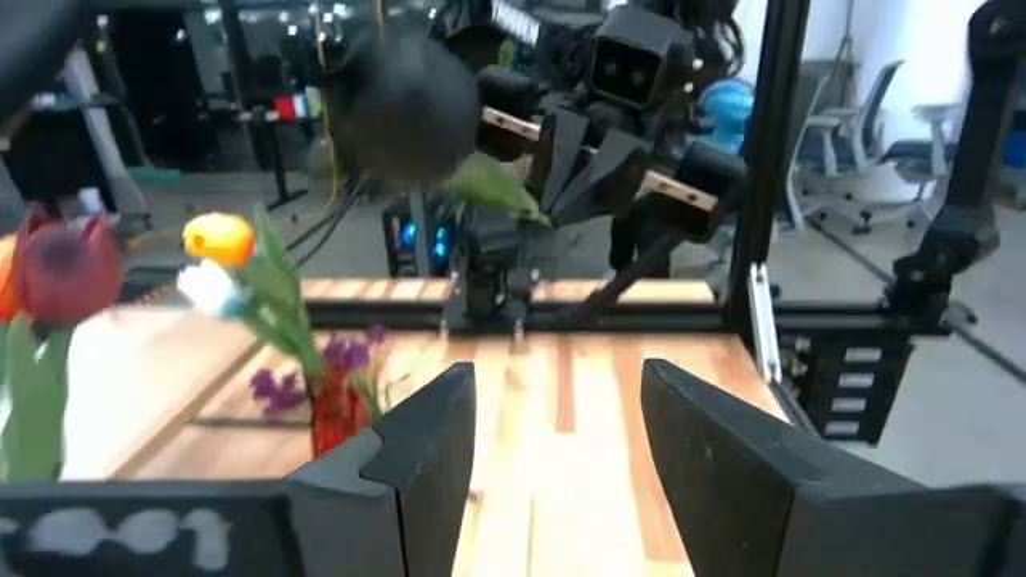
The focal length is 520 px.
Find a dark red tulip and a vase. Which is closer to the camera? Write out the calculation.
Dark red tulip: at (66, 265), depth ≈ 21.9 cm
Vase: at (340, 415), depth ≈ 49.7 cm
Compare the depths: 21.9 < 49.7
Closer: dark red tulip
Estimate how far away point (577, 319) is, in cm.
76.0
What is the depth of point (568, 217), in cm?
31.1
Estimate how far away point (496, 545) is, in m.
0.437
